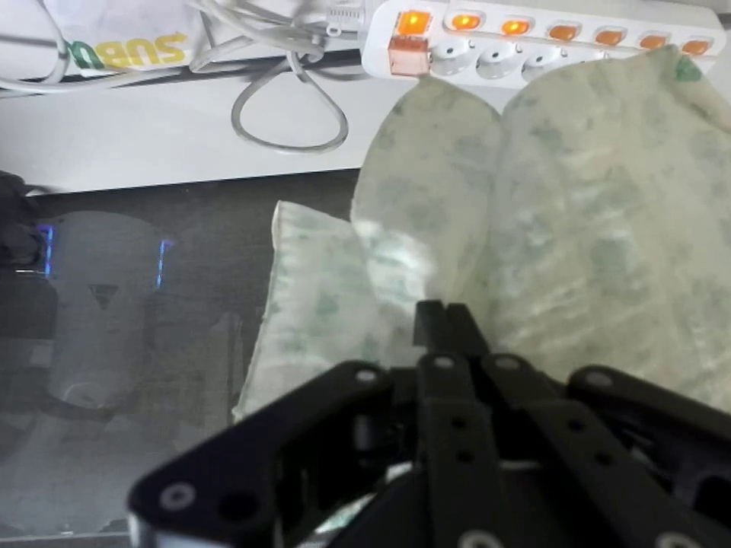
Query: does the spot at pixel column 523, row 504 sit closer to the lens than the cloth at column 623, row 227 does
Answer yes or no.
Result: yes
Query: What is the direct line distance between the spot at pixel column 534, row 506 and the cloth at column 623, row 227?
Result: 12.2 centimeters
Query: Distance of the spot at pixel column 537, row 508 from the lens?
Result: 8.8 centimeters
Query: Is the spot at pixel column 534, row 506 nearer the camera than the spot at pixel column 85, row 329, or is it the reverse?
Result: the spot at pixel column 534, row 506
